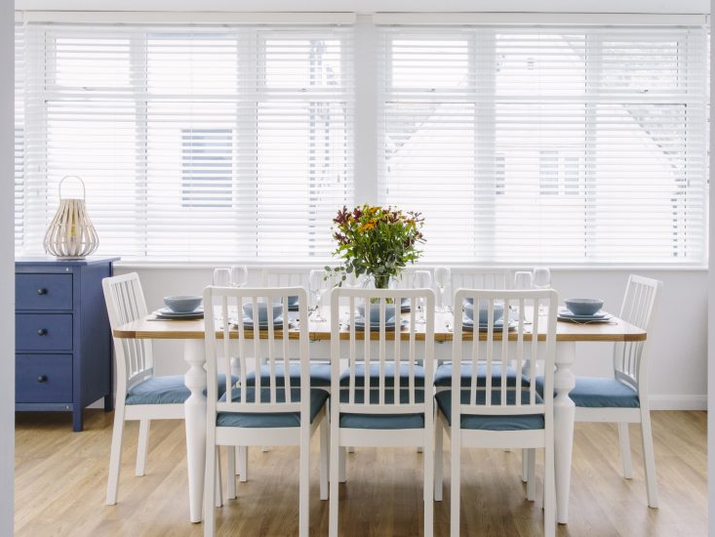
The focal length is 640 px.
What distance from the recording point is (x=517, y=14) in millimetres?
4384

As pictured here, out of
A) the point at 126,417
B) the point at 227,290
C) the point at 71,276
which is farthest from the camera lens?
the point at 71,276

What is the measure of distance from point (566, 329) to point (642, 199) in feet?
7.39

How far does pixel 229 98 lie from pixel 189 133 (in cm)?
38

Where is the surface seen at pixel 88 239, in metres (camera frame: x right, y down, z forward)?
(-1.74, -0.19, 4.14)

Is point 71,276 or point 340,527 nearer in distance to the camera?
point 340,527

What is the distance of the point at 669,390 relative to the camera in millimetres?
4389

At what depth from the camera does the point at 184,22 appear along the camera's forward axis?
4.43 m

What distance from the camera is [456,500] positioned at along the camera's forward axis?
242 cm

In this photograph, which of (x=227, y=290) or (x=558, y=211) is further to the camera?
(x=558, y=211)

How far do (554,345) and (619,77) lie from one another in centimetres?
279

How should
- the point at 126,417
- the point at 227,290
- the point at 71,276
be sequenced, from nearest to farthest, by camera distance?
the point at 227,290 < the point at 126,417 < the point at 71,276

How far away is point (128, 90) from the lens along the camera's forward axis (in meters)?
4.48

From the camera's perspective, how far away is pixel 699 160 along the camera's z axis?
173 inches

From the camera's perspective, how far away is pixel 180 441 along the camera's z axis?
3.74 m

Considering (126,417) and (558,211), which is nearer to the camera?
(126,417)

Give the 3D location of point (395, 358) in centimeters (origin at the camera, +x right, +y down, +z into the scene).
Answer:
(14, 33, 236)

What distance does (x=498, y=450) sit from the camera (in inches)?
140

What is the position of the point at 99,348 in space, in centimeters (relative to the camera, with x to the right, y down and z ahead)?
(-169, 52, 418)

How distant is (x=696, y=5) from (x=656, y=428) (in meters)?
2.79

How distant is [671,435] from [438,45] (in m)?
2.95

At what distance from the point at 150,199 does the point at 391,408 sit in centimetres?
284

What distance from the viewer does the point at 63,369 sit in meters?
3.93
